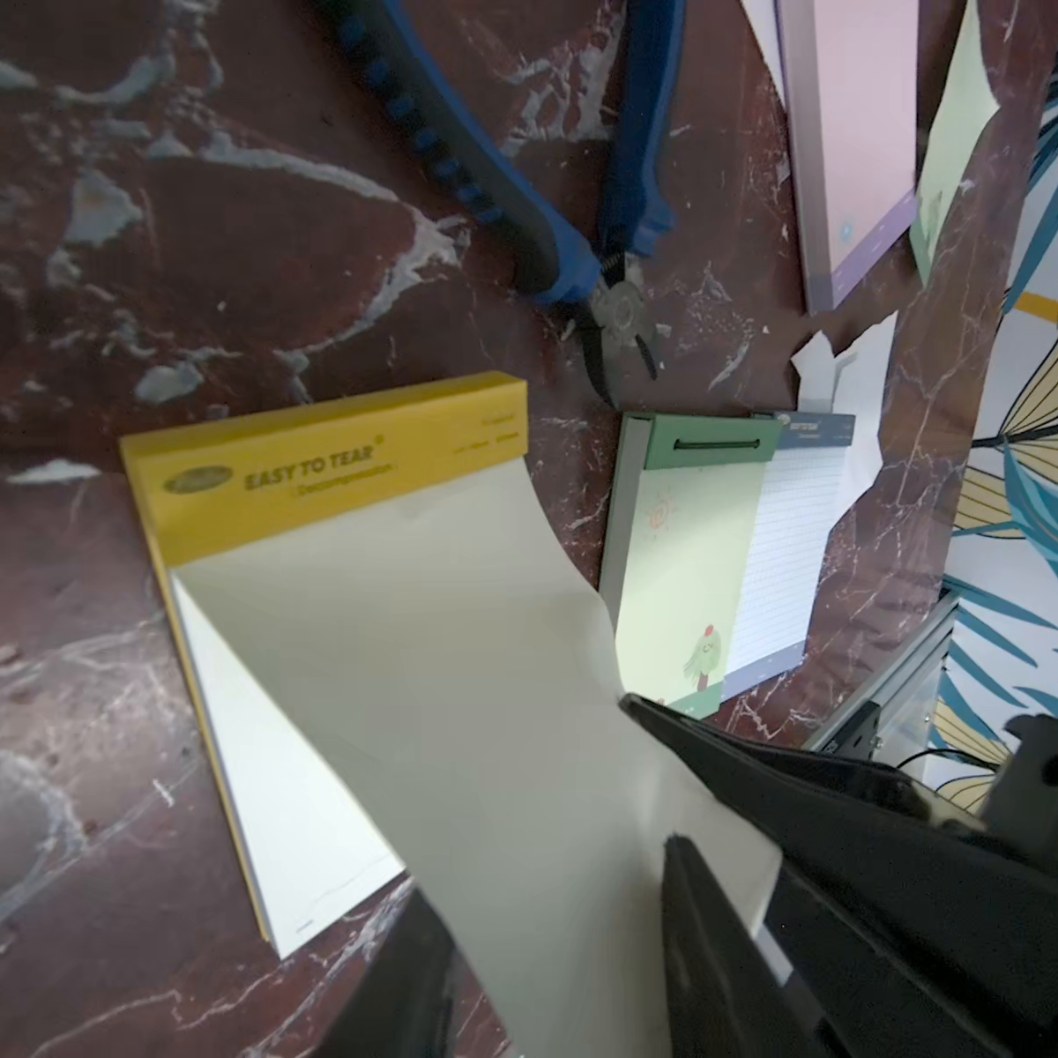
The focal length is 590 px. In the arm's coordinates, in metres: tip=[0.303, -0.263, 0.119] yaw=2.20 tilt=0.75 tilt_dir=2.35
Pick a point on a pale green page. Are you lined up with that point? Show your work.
Pale green page: at (695, 509)
Going straight down, the gripper lands at: (309, 618)
Offset right in the picture ≈ 0.153 m
Offset up in the picture ≈ -0.002 m
Picture right, in the arm's axes = (cos(yaw), sin(yaw)) = (cos(2.20), sin(2.20)) = (-0.589, 0.808)
Picture up, in the arm's axes = (-sin(yaw), cos(yaw)) = (-0.808, -0.589)
Move = offset right × picture right + offset up × picture up = 0.153 × (-0.589, 0.808) + (-0.002) × (-0.808, -0.589) = (-0.089, 0.125) m
Target = tip + move = (0.303, -0.263) + (-0.089, 0.125) = (0.214, -0.138) m
Distance to move = √((-0.089)² + 0.125²) = 0.153 m
Lined up (within 0.02 m)? 0.153 ≥ 0.02, so no
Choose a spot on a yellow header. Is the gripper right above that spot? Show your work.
Yellow header: at (242, 479)
Going straight down, the gripper lands at: (309, 618)
Offset right in the picture ≈ -0.017 m
Offset up in the picture ≈ 0.048 m
Picture right, in the arm's axes = (cos(yaw), sin(yaw)) = (cos(2.20), sin(2.20)) = (-0.589, 0.808)
Picture up, in the arm's axes = (-sin(yaw), cos(yaw)) = (-0.808, -0.589)
Move = offset right × picture right + offset up × picture up = -0.017 × (-0.589, 0.808) + 0.048 × (-0.808, -0.589) = (-0.029, -0.042) m
Target = tip + move = (0.303, -0.263) + (-0.029, -0.042) = (0.274, -0.305) m
Distance to move = √((-0.029)² + (-0.042)²) = 0.051 m
Lined up (within 0.02 m)? 0.051 ≥ 0.02, so no
